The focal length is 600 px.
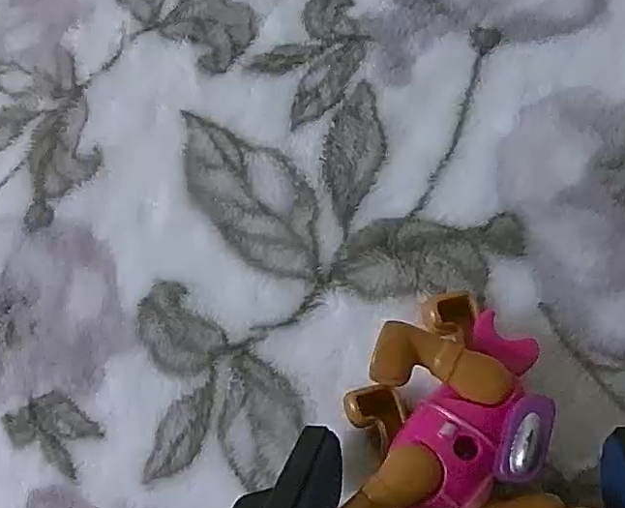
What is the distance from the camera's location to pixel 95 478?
0.461ft

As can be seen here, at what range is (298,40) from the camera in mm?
160

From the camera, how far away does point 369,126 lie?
0.484ft

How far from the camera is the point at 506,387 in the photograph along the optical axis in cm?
10.1

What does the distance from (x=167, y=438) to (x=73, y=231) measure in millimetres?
64

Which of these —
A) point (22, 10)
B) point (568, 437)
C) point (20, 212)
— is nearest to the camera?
point (568, 437)

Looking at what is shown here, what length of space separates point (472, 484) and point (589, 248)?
65 millimetres

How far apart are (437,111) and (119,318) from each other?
0.097 meters

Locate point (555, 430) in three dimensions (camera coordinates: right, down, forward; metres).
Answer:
(0.052, 0.039, 0.119)

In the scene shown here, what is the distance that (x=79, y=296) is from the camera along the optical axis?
0.154m

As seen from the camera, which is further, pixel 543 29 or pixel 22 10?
pixel 22 10

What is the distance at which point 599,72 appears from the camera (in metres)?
0.138

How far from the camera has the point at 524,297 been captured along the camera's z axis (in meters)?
0.128

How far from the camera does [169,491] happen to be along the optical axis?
135mm

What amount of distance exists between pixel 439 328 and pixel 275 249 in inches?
1.88

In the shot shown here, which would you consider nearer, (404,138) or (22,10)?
(404,138)

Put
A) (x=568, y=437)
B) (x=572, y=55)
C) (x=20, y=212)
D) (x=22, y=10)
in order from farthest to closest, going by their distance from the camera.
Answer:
(x=22, y=10) → (x=20, y=212) → (x=572, y=55) → (x=568, y=437)

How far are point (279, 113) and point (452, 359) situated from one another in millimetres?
82

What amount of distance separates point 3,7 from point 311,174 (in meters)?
0.156

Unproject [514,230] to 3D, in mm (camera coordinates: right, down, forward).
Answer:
(47, -6, 133)

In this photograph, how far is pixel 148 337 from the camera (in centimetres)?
14.6

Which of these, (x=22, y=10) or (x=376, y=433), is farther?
(x=22, y=10)

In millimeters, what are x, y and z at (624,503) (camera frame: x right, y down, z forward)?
(50, 42, 83)
